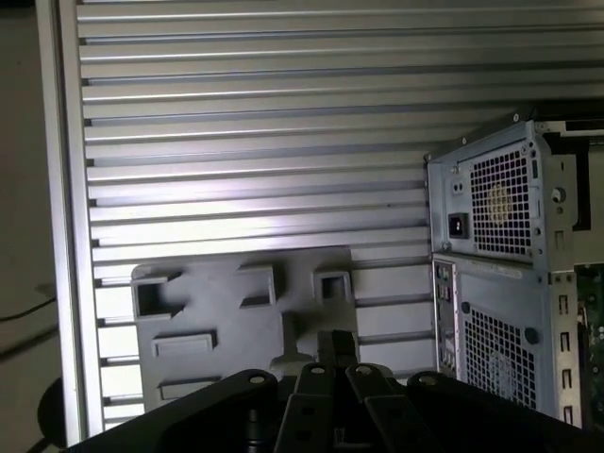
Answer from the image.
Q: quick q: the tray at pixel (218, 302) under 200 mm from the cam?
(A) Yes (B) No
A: B
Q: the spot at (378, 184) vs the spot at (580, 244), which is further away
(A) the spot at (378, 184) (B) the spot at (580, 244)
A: A
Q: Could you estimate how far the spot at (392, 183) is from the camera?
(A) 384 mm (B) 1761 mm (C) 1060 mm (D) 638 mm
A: A
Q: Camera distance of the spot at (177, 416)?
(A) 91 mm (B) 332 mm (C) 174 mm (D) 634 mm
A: A
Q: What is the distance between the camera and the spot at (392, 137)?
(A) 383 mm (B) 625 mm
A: A
